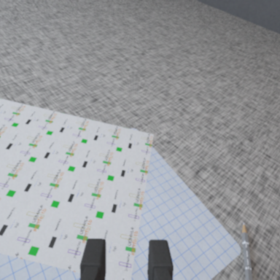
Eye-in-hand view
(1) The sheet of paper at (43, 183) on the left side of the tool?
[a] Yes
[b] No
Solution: a
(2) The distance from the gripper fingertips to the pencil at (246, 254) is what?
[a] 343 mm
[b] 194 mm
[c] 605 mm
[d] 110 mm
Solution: b
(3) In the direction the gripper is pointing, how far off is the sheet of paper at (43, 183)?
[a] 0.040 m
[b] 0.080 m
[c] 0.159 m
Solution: c
